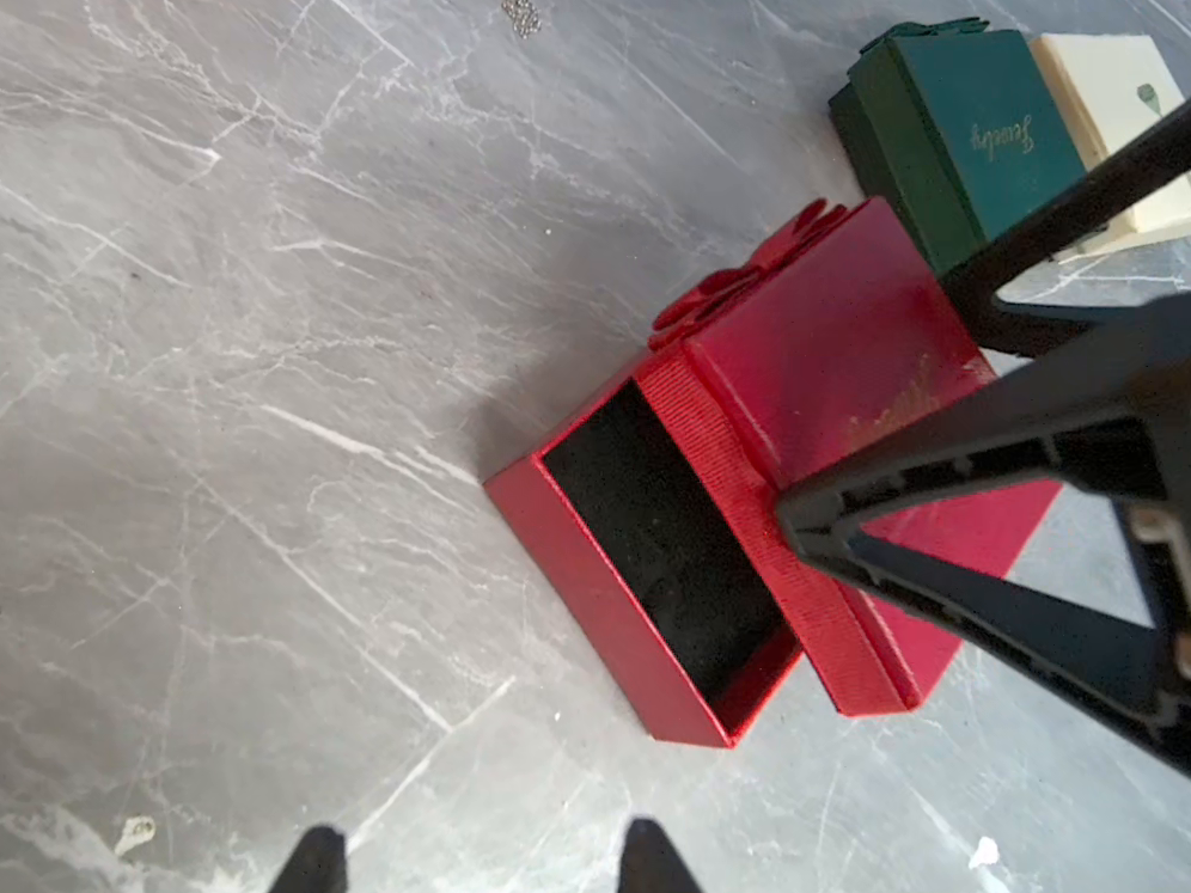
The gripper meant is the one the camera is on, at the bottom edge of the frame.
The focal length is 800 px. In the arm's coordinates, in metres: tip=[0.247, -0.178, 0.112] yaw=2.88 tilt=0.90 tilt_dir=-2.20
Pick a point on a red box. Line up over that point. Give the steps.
Red box: pixel (812, 346)
Where the gripper would land: (309, 798)
Gap right in the image ≈ 0.089 m
Gap up in the image ≈ 0.087 m
Image right, in the arm's axes = (cos(yaw), sin(yaw)) = (cos(2.88), sin(2.88)) = (-0.966, 0.259)
Image up, in the arm's axes = (-sin(yaw), cos(yaw)) = (-0.259, -0.966)
Move = gap right × image right + gap up × image up = 0.089 × (-0.966, 0.259) + 0.087 × (-0.259, -0.966) = (-0.109, -0.061) m
Goal = tip + move = (0.247, -0.178) + (-0.109, -0.061) = (0.138, -0.239) m
Length of the move = √((-0.109)² + (-0.061)²) = 0.125 m
Already lined up (within 0.02 m)? 0.125 ≥ 0.02, so no
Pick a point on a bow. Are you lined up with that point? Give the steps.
Bow: pixel (724, 286)
Where the gripper would land: (309, 798)
Gap right in the image ≈ 0.072 m
Gap up in the image ≈ 0.101 m
Image right, in the arm's axes = (cos(yaw), sin(yaw)) = (cos(2.88), sin(2.88)) = (-0.966, 0.259)
Image up, in the arm's axes = (-sin(yaw), cos(yaw)) = (-0.259, -0.966)
Move = gap right × image right + gap up × image up = 0.072 × (-0.966, 0.259) + 0.101 × (-0.259, -0.966) = (-0.096, -0.079) m
Goal = tip + move = (0.247, -0.178) + (-0.096, -0.079) = (0.151, -0.257) m
Length of the move = √((-0.096)² + (-0.079)²) = 0.124 m
Lined up (within 0.02 m)? 0.124 ≥ 0.02, so no
